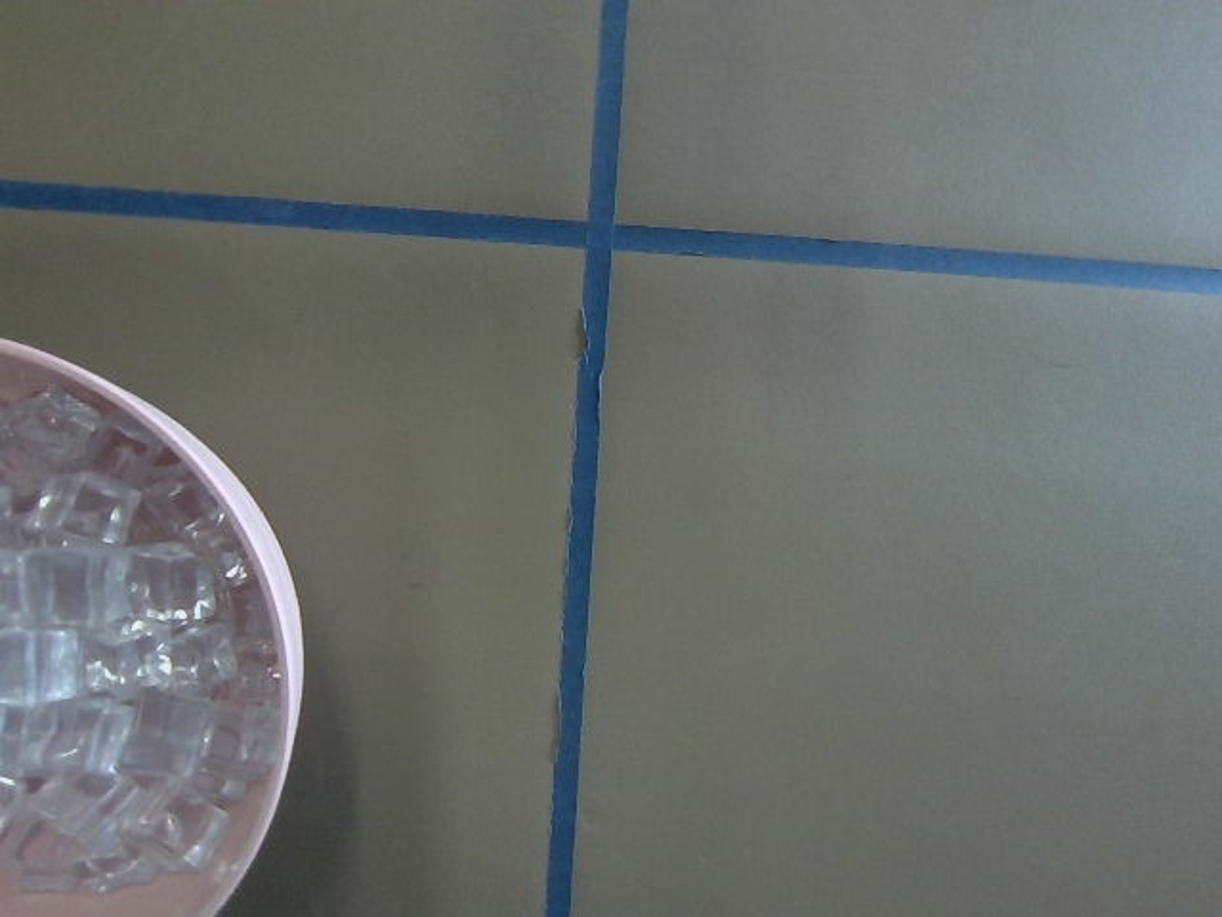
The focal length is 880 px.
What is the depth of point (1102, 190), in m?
0.349
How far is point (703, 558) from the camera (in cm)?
34.8
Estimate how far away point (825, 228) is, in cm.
34.4
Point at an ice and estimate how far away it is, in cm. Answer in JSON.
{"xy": [86, 505], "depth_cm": 28.5}
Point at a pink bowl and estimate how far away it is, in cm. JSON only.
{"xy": [270, 564], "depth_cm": 25.8}
